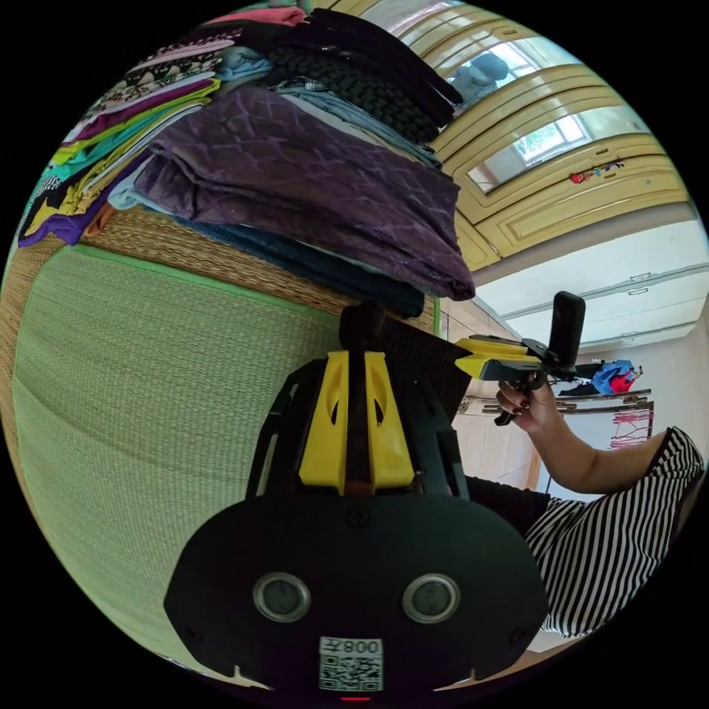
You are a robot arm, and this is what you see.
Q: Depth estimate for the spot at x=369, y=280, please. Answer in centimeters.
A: About 28.2cm from the camera.
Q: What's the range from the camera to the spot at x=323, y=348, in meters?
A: About 0.287m.
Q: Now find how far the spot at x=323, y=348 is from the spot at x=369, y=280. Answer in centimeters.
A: Best guess: 11.7cm.
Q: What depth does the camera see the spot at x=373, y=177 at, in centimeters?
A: 21.3cm.
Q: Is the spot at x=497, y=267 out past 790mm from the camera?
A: yep
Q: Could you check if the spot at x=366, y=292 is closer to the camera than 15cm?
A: nope
